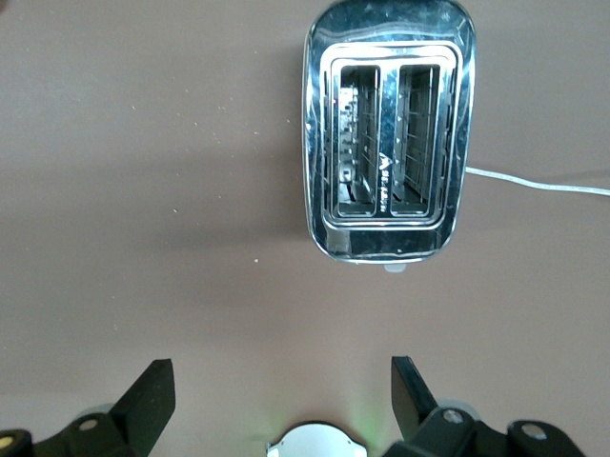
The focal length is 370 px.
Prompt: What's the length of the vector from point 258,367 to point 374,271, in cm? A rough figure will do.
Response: 27 centimeters

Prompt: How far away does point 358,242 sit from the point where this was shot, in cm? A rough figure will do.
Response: 38 centimeters

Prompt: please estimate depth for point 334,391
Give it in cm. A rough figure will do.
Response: 65 centimeters

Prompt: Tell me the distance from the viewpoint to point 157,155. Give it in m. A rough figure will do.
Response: 0.53 meters

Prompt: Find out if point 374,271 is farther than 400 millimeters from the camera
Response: yes

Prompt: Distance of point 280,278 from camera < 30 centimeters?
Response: no

